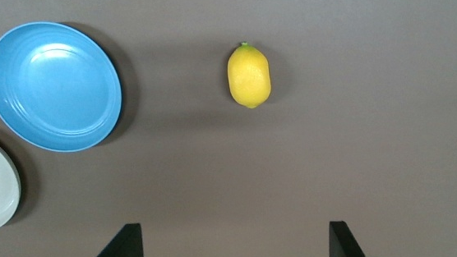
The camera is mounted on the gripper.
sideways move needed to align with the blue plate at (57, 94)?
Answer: Maybe 0.29 m to the left.
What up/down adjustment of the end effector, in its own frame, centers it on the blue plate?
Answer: Jog 0.05 m up.
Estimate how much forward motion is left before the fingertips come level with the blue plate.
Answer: Something like 0.33 m.
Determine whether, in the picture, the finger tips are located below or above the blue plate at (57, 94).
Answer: The finger tips appear below the blue plate at (57, 94) in the picture.
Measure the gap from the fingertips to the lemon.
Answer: About 0.28 m.
